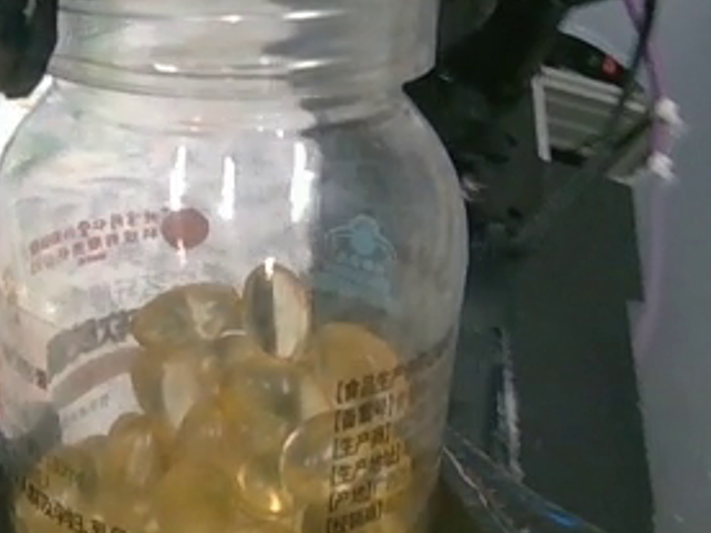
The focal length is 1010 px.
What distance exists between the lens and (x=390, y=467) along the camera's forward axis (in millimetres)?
104

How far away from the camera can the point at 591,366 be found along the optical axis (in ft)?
1.307

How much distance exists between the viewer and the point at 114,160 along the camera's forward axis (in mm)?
90

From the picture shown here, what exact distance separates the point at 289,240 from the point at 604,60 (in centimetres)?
45.0

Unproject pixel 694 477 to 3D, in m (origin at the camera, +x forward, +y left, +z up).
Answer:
(0.387, -0.124, -0.079)

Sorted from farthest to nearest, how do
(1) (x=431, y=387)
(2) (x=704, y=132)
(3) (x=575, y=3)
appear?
(2) (x=704, y=132), (3) (x=575, y=3), (1) (x=431, y=387)

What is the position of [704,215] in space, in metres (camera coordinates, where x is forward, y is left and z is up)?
(0.474, -0.154, 0.022)

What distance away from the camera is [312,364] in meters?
0.095

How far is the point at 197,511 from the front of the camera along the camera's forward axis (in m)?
0.098

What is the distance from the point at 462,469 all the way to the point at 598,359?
11.76 inches

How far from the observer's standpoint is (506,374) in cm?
38.3

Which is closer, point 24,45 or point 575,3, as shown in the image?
point 24,45

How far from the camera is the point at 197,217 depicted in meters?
0.090

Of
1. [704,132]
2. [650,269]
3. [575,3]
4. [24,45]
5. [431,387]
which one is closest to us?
[24,45]

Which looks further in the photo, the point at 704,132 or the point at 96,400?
the point at 704,132

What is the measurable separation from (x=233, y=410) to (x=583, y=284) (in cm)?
34.3

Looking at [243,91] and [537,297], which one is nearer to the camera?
[243,91]

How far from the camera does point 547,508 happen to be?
0.346ft

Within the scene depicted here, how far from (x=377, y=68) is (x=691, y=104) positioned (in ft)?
1.509

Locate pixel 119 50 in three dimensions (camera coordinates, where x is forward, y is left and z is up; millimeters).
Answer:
(86, 20, 19)

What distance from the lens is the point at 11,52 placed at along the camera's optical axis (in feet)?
0.267
